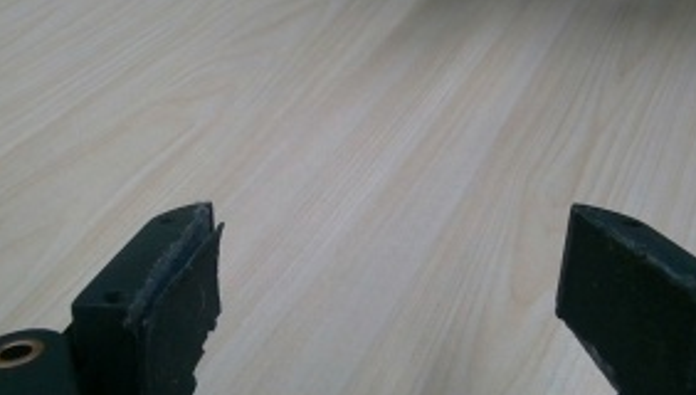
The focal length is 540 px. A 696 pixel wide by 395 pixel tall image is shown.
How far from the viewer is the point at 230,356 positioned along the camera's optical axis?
17.4 cm

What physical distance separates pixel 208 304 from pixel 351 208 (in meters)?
0.124

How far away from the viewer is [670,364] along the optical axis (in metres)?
0.073

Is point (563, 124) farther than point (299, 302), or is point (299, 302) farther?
point (563, 124)

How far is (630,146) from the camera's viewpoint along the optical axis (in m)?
0.237

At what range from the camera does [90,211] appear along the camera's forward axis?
21.5 centimetres

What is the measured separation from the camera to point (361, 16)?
310 mm

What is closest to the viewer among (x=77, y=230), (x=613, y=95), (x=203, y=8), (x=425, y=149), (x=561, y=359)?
(x=561, y=359)

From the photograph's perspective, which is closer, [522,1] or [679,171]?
[679,171]

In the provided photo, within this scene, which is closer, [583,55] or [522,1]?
[583,55]

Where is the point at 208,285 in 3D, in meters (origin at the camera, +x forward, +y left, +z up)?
(0.094, 0.025, -0.015)

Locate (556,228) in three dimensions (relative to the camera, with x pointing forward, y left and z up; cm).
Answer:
(20.7, -8.0, -1.2)

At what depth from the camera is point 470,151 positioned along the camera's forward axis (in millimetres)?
236

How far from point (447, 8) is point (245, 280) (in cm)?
20.9

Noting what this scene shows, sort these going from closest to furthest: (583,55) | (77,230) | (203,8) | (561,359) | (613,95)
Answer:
(561,359)
(77,230)
(613,95)
(583,55)
(203,8)

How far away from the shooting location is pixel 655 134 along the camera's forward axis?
242 mm

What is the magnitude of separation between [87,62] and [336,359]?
8.42 inches

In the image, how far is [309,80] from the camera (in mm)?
271

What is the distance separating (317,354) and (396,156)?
0.316 ft

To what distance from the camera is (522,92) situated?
0.263 meters

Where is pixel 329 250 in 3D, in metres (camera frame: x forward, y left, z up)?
(0.201, 0.007, -0.020)

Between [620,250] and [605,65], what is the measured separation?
0.226 meters

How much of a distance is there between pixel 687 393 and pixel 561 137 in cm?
18.7
